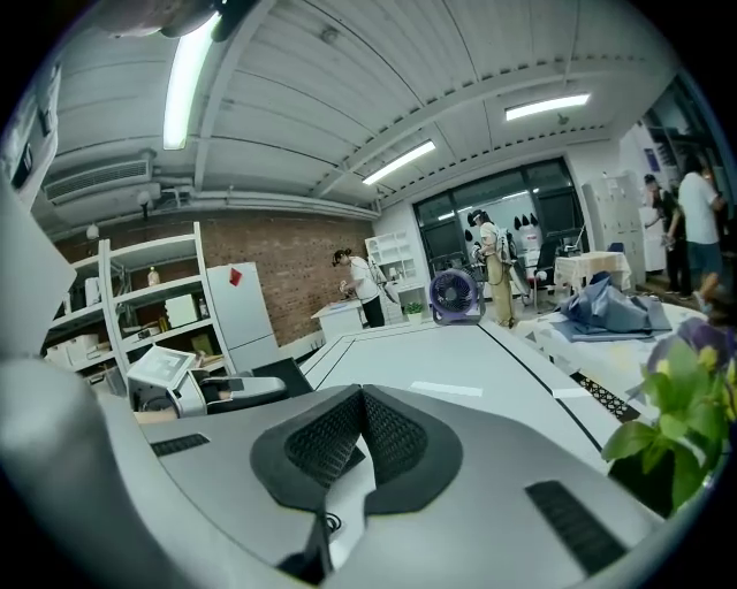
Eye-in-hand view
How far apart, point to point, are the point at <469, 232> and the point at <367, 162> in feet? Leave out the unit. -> 8.7
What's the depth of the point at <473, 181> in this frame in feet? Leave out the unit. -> 10.3
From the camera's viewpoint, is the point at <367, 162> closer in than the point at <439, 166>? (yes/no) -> Yes.
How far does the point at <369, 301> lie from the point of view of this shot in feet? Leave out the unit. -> 8.2
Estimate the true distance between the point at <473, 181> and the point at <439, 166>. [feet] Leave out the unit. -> 3.0
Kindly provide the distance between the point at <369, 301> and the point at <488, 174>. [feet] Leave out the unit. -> 12.7
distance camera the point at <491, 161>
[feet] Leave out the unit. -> 8.3
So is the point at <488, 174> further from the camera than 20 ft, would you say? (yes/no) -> No.
